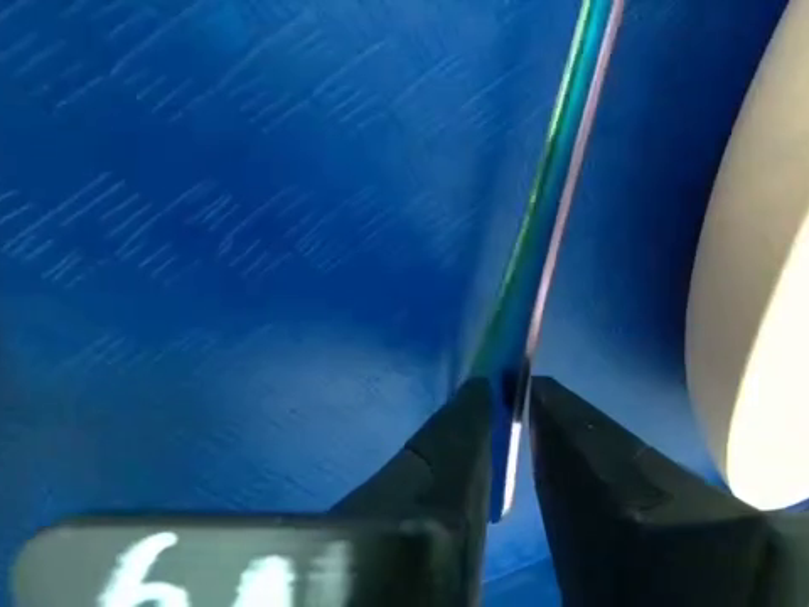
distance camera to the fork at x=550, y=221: 0.110 metres
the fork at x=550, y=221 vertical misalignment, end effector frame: up: 0.034 metres
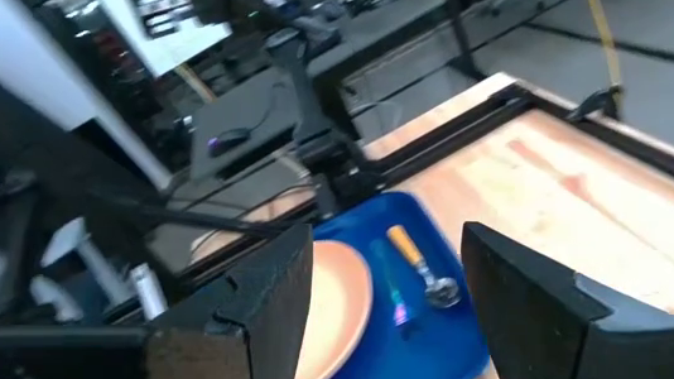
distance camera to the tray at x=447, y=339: 0.464 metres
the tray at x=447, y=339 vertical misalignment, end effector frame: down: 0.288 metres
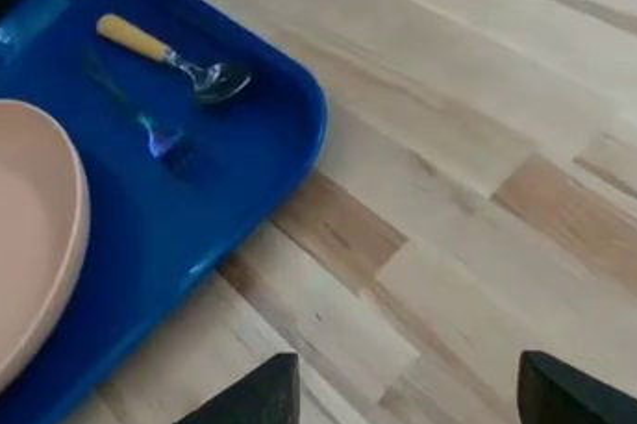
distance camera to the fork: 0.432 metres
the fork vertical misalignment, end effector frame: up: 0.007 metres
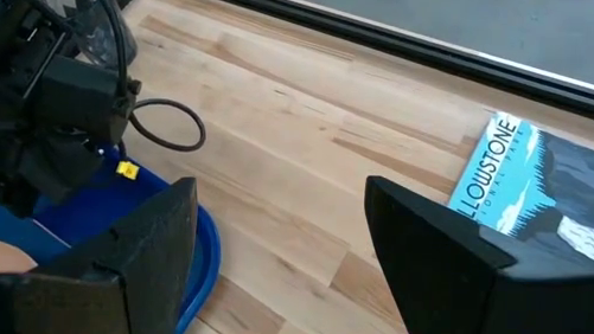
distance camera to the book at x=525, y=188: 0.356 metres
